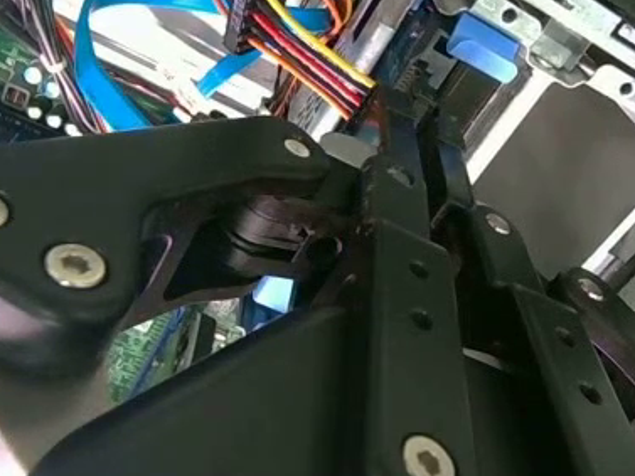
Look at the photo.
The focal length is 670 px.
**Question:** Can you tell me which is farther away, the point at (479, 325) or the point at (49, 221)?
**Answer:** point at (479, 325)

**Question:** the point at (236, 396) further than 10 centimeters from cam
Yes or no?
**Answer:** no

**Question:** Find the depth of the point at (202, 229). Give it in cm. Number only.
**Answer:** 10.9

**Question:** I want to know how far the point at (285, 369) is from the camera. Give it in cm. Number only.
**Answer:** 7.7

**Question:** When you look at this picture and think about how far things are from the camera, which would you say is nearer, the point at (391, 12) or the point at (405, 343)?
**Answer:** point at (405, 343)

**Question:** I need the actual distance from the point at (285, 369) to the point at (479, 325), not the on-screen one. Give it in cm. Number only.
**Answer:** 4.3

